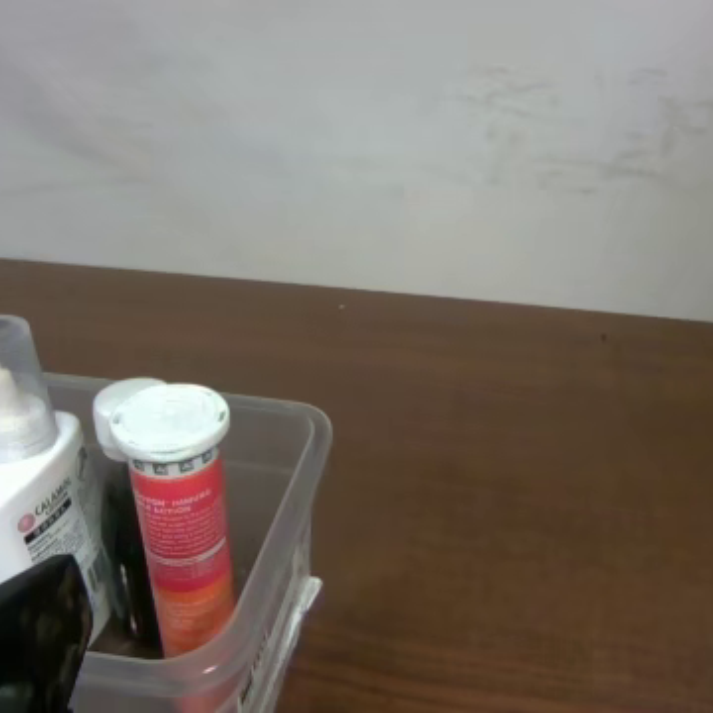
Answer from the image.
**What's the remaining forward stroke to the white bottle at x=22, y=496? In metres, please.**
That'd be 0.112 m.

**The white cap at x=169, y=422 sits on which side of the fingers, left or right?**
left

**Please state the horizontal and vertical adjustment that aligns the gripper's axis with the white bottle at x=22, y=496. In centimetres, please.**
Move the gripper 13.4 cm to the left and 6.8 cm down.

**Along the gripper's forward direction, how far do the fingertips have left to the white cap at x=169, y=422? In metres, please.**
Close to 0.092 m.

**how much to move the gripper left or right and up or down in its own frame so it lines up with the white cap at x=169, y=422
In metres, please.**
In the gripper's own frame, pointing the fingers straight at the white cap at x=169, y=422 calls for a shift of 0.068 m to the left and 0.026 m down.

